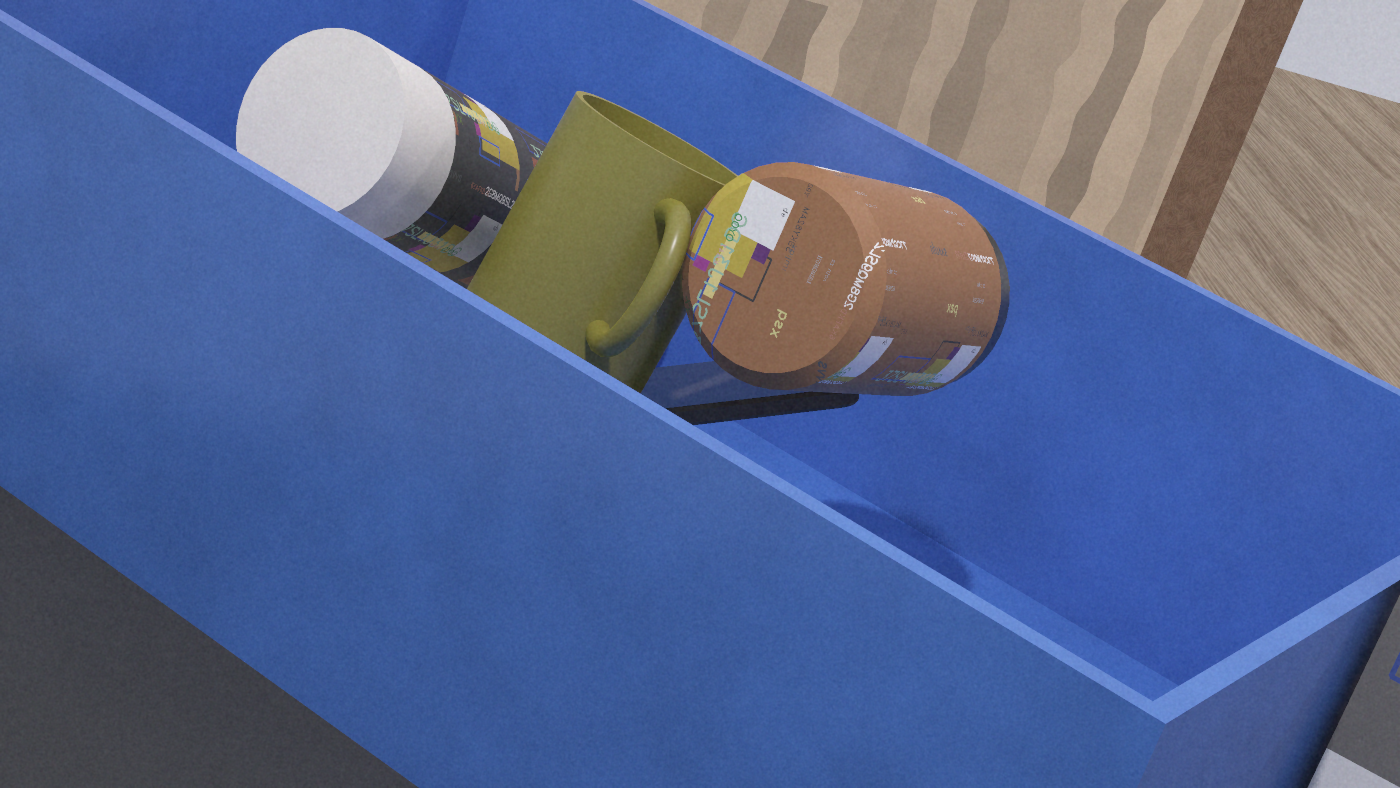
[INFO] more distant of the surface at column 1280, row 618 / the surface at column 773, row 301: surface at column 1280, row 618
[INFO] the surface at column 59, row 362 or the surface at column 929, row 554 nearer camera: surface at column 59, row 362
[INFO] which nearer the jar at column 842, row 283 vs the surface at column 1162, row 606: jar at column 842, row 283
[INFO] measured distance the jar at column 842, row 283 to the mug at column 603, row 238 (mm): 107
[INFO] range to the mug at column 603, row 238 (mm): 1018
